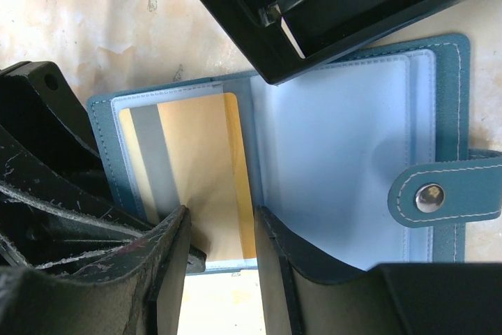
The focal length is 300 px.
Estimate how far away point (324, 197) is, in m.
0.134
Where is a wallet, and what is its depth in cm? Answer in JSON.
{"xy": [334, 146], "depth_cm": 12.7}
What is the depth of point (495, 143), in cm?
10.9
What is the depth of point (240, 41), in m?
0.099
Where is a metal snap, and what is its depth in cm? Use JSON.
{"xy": [431, 192], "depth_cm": 10.5}
